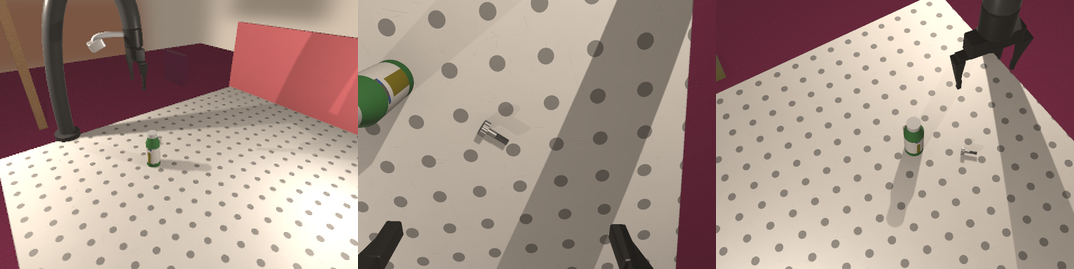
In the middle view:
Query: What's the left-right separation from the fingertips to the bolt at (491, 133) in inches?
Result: left 1.3 inches
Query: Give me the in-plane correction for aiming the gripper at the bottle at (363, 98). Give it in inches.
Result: left 4.8 inches and up 1.2 inches
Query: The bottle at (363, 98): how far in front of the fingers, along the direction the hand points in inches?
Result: 4.8 inches
